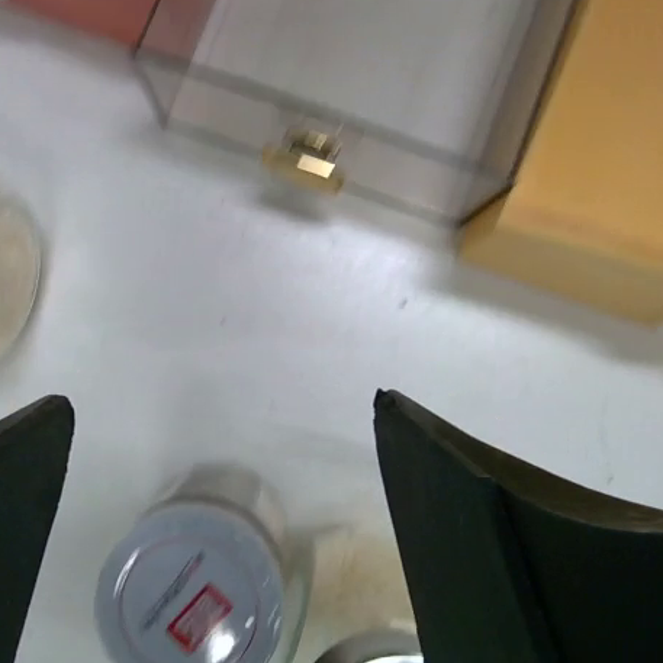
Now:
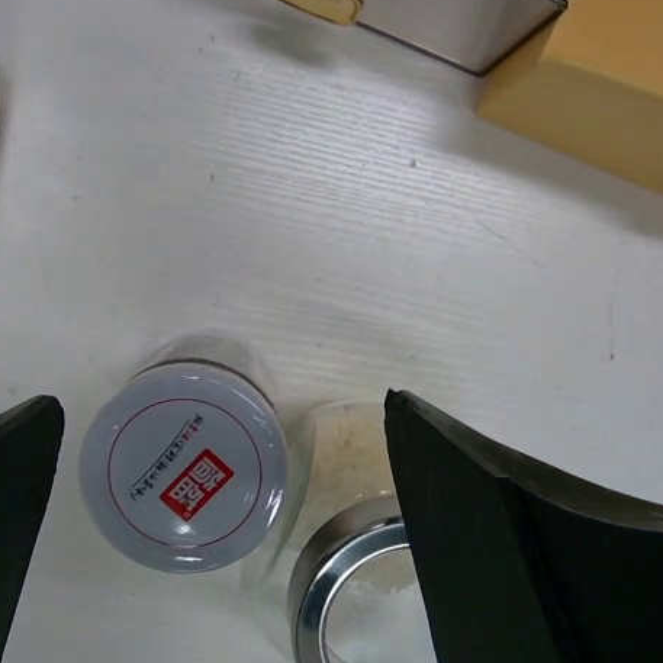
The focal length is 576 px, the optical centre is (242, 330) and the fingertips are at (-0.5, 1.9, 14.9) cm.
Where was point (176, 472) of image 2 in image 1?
[181, 605]
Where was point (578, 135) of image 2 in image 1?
[549, 278]
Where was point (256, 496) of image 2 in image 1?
[253, 631]
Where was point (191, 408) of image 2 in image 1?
[196, 544]
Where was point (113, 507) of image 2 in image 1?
[125, 639]
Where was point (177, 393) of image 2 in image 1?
[183, 531]
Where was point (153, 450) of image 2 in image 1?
[160, 584]
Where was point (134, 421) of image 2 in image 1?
[144, 556]
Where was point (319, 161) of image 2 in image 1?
[319, 304]
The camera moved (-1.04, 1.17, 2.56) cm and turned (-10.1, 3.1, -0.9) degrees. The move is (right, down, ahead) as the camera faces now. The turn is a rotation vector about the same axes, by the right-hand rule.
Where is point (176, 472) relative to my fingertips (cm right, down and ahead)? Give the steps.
Same point in image 1: (181, 605)
Lens distortion: small
With the camera's turn undone = (181, 605) rotated by (10.1, -3.1, 0.9) degrees = (151, 489)
Shift in x = 151 - 176 = -25 px
Pixels from centre = 151 - 242 = -91 px
Depth = (focal length · move right - pixels from centre · move ahead) / shift = (576 · (-1.04) - (-91) · 2.56) / (-25) = (-599.04 - (-232.96)) / (-25) = -366.08 / (-25) = 14.6 cm
Right of the camera = (x - centre x) · depth / focal length = (176 - 242) · 14.6 / 576 = -1.7 cm
Down from the camera = (y - centre y) · depth / focal length = (472 - 330) · 14.6 / 576 = 3.6 cm
Offset = (right, down, depth) - fingertips = (-1.7, 3.6, 14.6) - (-0.5, 1.9, 14.9) = (-1.2, 1.7, -0.3) cm
Is that point where the fingertips would close? yes
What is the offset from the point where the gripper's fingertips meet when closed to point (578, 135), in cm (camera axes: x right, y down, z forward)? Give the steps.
Same point in image 1: (549, 278)
Lens distortion: small
With the camera's turn undone = (549, 278) rotated by (10.1, -3.1, 0.9) degrees = (520, 180)
Shift in x = 520 - 578 = -58 px
Pixels from centre = 520 - 242 = 278 px
Depth = (focal length · move right - pixels from centre · move ahead) / shift = (576 · (-1.04) - 278 · 2.56) / (-58) = (-599.04 - 711.68) / (-58) = -1310.72 / (-58) = 22.6 cm
Right of the camera ≈ 13.4 cm
Down from the camera ≈ -7.8 cm
Offset = (right, down, depth) - fingertips = (13.4, -7.8, 22.6) - (-0.5, 1.9, 14.9) = (13.9, -9.7, 7.7) cm
Is that point where the fingertips would close? no
